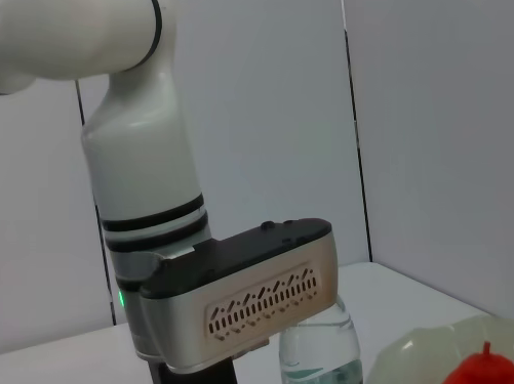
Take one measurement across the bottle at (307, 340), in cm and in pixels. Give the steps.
True size ~ 5.7 cm
Endpoints: (279, 340), (357, 340)
Size in pixels = 357 - 279 = 78 px
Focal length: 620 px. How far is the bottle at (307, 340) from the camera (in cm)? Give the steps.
Distance from the camera = focal length * true size / size in pixels = 620 * 5.7 / 78 = 45.3 cm
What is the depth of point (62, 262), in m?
0.840
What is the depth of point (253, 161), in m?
0.930
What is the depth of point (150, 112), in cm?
35.3
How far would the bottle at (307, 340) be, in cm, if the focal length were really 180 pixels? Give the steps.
Distance from the camera = focal length * true size / size in pixels = 180 * 5.7 / 78 = 13.2 cm
